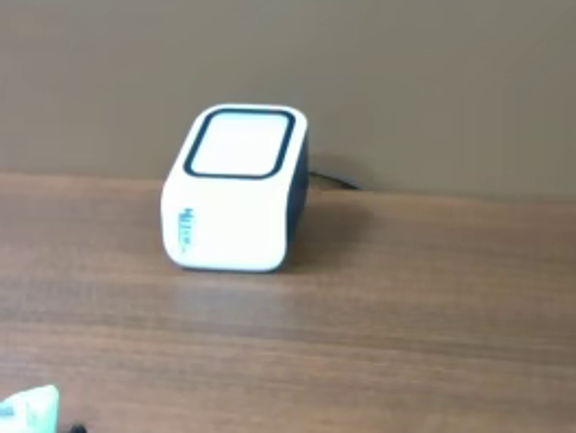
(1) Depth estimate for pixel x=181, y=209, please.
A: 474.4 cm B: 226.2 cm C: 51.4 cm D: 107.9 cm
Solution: C
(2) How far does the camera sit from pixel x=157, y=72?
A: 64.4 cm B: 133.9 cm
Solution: A
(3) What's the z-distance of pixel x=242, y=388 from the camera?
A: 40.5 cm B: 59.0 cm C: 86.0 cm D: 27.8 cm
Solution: A
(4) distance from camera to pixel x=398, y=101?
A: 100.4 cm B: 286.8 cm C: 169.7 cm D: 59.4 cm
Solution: D
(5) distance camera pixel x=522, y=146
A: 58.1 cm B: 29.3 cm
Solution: A
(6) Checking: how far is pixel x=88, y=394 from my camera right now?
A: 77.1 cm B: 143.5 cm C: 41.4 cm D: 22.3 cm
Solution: C
